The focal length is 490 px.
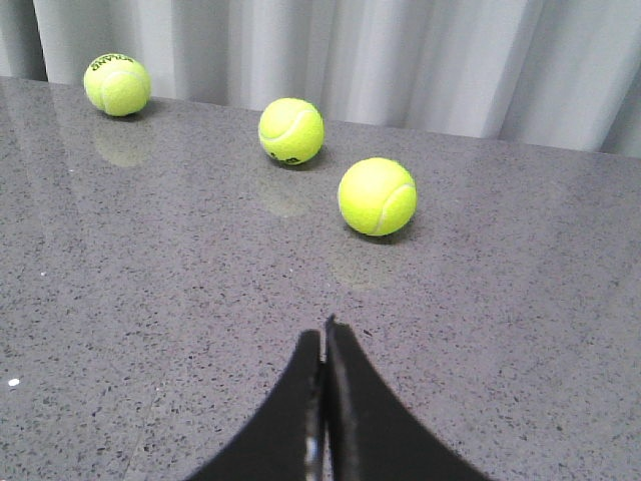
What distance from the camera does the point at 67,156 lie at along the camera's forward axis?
0.479 metres

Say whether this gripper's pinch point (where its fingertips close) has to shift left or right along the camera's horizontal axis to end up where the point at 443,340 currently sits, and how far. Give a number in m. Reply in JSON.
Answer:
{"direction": "right", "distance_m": 0.083}

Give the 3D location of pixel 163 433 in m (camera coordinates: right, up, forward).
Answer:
(-0.080, -0.107, 0.260)

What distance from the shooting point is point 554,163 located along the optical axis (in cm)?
59.3

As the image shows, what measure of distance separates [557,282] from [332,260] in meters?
0.184

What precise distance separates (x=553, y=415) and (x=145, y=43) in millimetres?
566

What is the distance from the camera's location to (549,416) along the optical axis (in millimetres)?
296

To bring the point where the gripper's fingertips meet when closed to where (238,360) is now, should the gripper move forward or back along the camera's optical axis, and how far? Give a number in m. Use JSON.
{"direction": "forward", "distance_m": 0.187}

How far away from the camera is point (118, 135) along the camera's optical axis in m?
0.525

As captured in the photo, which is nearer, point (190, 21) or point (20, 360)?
point (20, 360)

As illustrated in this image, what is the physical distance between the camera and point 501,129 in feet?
2.160

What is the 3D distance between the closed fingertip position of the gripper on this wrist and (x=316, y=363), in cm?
2.1

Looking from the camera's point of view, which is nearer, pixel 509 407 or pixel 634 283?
pixel 509 407

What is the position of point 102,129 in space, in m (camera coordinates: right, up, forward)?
(-0.230, 0.106, 0.532)

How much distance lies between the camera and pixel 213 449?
0.256 meters

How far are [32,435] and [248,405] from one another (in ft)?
0.359

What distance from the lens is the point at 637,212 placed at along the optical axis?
514 millimetres

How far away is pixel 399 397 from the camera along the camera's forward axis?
0.295 m

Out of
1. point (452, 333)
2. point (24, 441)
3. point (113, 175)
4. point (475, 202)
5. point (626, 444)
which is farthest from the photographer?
point (475, 202)

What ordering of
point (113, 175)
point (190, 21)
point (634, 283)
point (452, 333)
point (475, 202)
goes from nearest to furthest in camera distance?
point (452, 333) → point (634, 283) → point (113, 175) → point (475, 202) → point (190, 21)

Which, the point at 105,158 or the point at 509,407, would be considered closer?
the point at 509,407

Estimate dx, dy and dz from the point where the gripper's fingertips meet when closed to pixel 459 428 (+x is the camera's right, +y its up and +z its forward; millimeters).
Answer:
(78, -82, 166)

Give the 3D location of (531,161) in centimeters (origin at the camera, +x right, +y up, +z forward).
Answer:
(25.5, 8.0, 59.1)

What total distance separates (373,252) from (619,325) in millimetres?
189

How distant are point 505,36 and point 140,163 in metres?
0.428

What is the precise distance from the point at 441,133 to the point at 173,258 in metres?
0.397

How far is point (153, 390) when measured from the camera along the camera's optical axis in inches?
11.02
